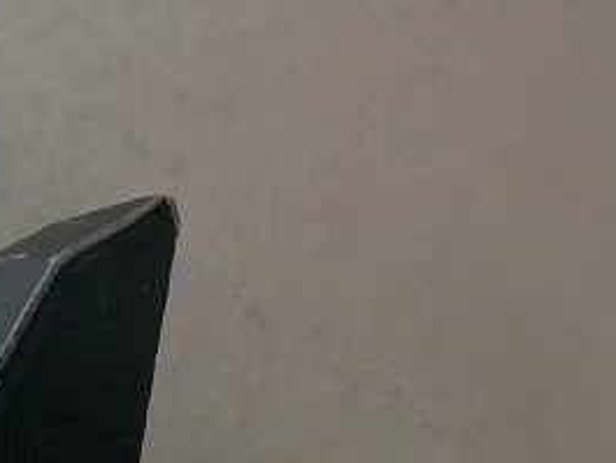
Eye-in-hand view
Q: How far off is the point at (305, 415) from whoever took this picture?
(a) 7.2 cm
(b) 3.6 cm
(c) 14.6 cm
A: c
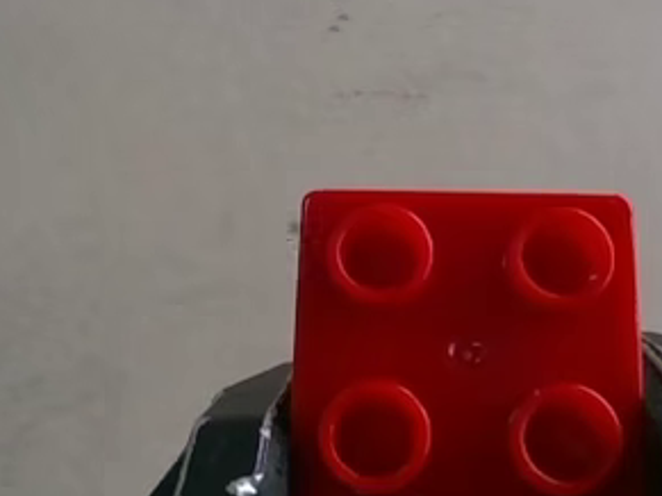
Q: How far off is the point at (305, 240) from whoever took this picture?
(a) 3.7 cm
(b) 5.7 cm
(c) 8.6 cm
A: c
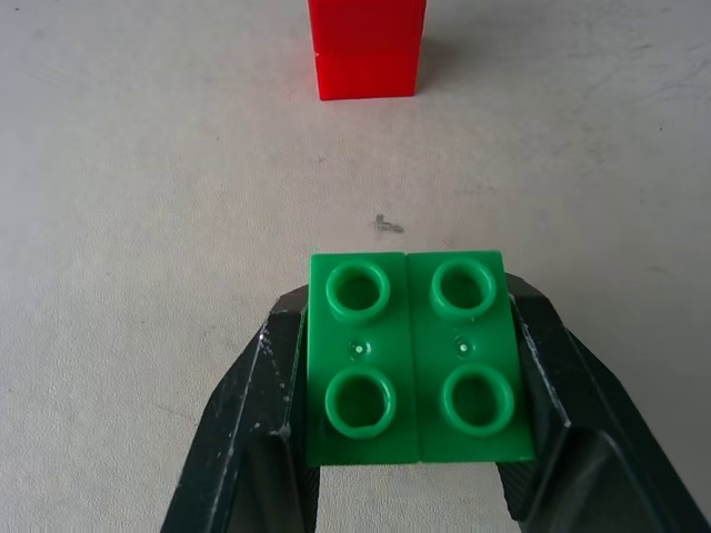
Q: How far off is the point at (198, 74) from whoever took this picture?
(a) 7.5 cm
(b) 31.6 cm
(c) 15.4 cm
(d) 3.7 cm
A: c
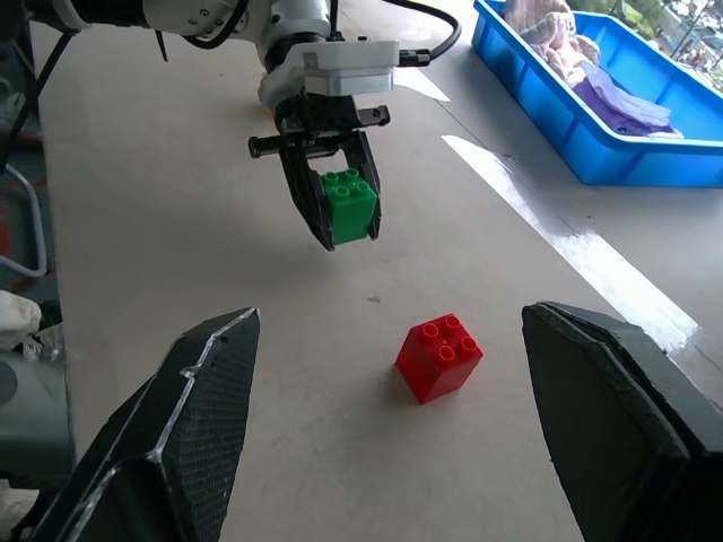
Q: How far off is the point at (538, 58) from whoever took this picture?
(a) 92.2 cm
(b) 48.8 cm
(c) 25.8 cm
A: b
